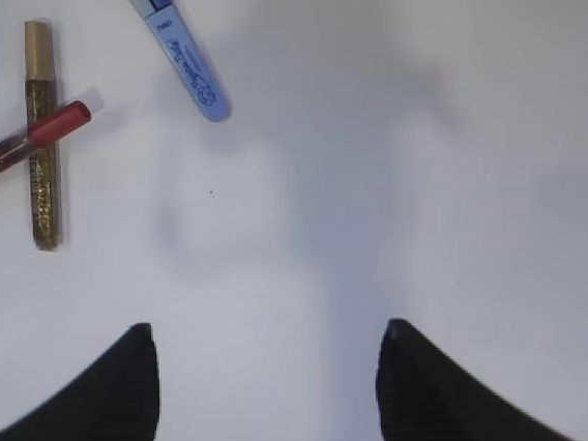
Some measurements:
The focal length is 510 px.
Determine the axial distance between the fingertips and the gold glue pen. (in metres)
0.201
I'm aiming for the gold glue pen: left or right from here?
left
